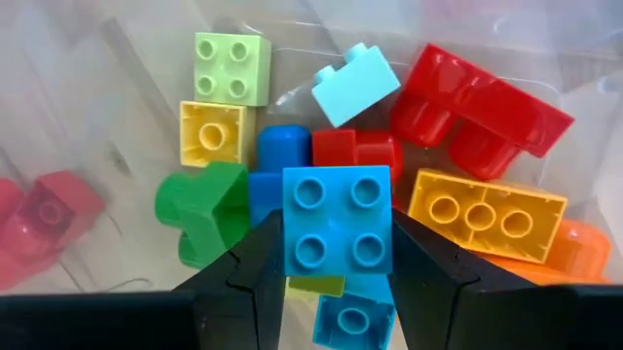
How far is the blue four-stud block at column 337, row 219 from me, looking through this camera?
around 9.3cm
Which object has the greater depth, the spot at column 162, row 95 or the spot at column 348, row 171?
the spot at column 162, row 95
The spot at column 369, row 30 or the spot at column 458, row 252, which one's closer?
the spot at column 458, row 252
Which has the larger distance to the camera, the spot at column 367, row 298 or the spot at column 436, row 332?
the spot at column 367, row 298
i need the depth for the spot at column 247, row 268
around 6.6cm
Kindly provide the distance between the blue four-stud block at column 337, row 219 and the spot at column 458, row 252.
around 3.3cm
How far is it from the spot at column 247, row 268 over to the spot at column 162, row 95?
around 14.7cm
